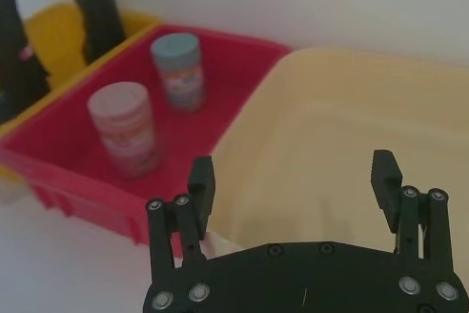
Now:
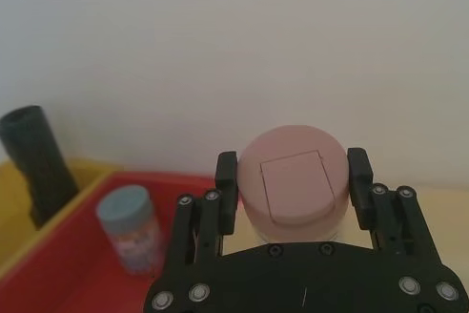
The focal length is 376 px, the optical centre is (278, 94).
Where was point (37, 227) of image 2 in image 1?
[87, 63]
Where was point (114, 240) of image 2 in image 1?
[166, 77]
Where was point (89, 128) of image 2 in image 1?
out of view
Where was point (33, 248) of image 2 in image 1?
[95, 71]
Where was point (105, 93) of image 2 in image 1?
out of view
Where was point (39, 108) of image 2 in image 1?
out of view
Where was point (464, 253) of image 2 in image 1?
out of view
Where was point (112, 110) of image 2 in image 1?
out of view
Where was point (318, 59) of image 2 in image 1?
out of view
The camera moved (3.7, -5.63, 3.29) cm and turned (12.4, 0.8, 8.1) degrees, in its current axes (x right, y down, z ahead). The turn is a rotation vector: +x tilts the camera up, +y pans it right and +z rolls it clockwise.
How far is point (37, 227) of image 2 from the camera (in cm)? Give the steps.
Same point in image 1: (87, 63)
Lens distortion: small
Without the rotation = (87, 63) rotated by (-12.4, -0.8, -8.1) degrees = (81, 173)
Shift in y = 173 - 227 = -54 px
Pixels from centre = 173 - 94 = 79 px
Depth = (focal length * move down - pixels from centre * move ahead) / shift = (376 * (-5.63) - 79 * 3.29) / (-54) = (-2116.88 - 259.91) / (-54) = -2376.79 / (-54) = 44.0 cm
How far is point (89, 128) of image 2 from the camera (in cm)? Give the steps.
Same point in image 1: out of view, so can't triangulate
Depth ~ 45.7 cm
